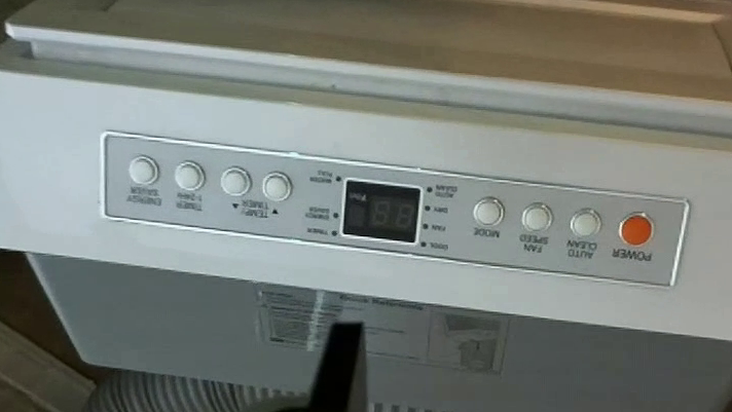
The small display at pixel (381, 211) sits 40.5 cm from the camera.
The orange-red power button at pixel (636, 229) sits 38.3 cm from the camera.
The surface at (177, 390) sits 75.3 cm from the camera.
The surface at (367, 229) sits 41.0 cm from the camera.
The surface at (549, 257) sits 39.7 cm from the camera.
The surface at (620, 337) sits 42.5 cm from the camera.
